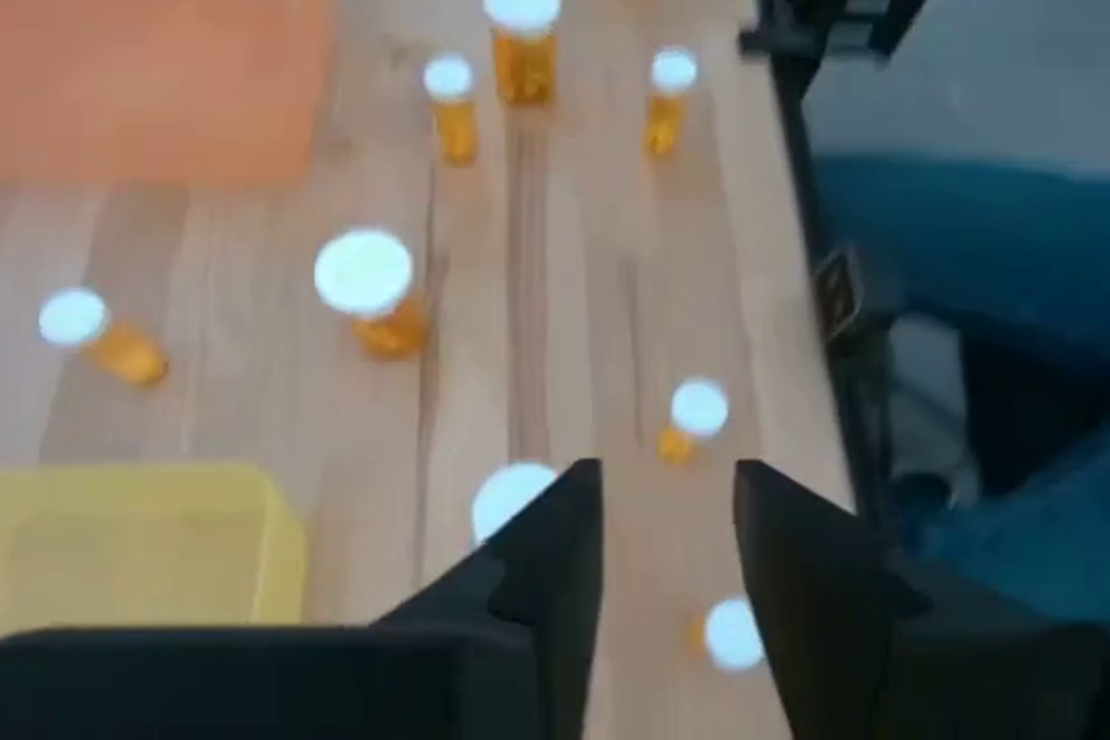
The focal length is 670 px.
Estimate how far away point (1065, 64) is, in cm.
172.4
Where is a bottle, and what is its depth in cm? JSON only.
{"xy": [79, 327], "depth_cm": 29.3}
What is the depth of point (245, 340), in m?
0.362
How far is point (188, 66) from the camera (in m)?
0.425
